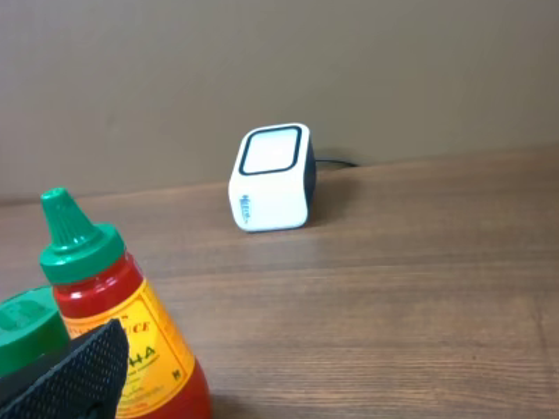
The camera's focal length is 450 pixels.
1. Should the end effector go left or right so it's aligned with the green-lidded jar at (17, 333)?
left
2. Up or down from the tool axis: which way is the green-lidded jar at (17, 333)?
down
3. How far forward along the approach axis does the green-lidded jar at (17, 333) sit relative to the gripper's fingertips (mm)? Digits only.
152
